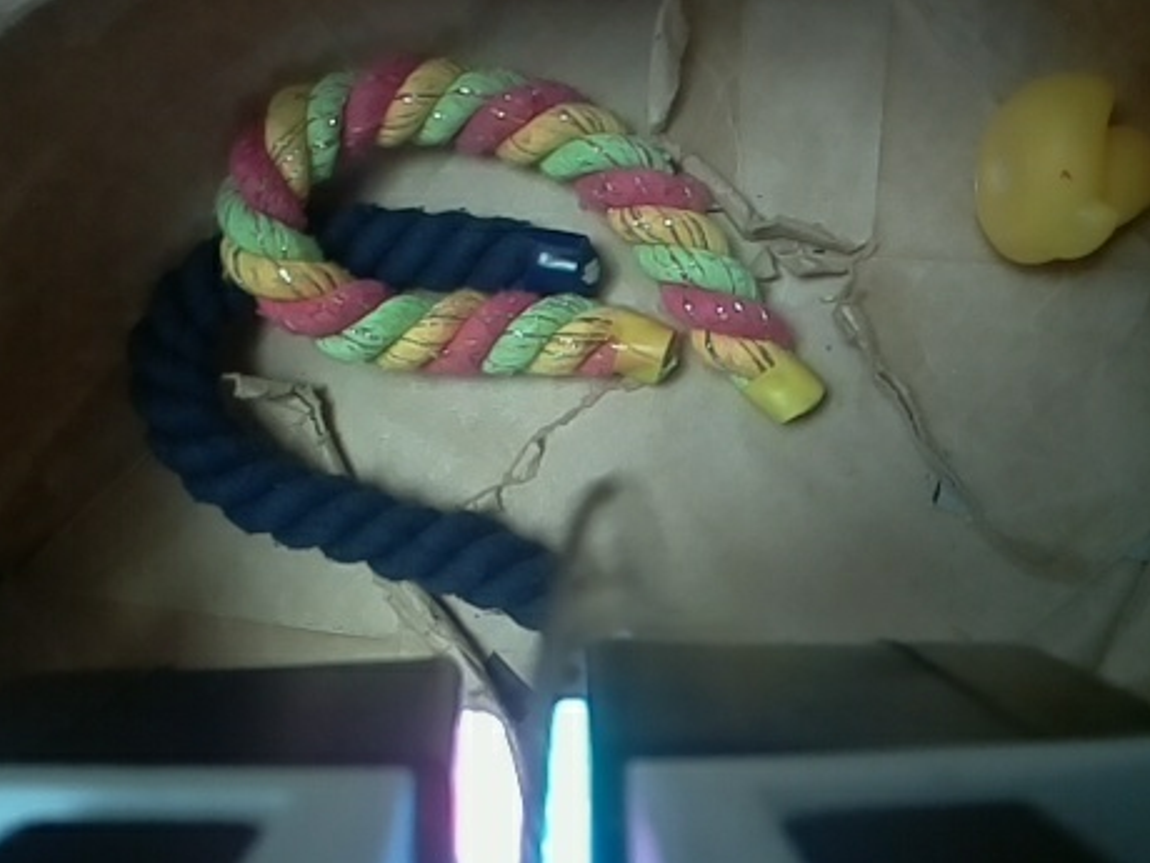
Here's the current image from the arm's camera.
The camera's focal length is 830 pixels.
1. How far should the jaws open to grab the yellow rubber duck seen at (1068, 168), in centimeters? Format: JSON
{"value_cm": 3.1}
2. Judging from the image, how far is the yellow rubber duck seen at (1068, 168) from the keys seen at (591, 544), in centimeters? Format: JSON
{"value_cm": 11.6}
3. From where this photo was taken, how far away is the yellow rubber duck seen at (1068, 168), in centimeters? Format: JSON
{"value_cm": 14.0}
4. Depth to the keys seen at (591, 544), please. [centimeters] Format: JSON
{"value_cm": 18.2}
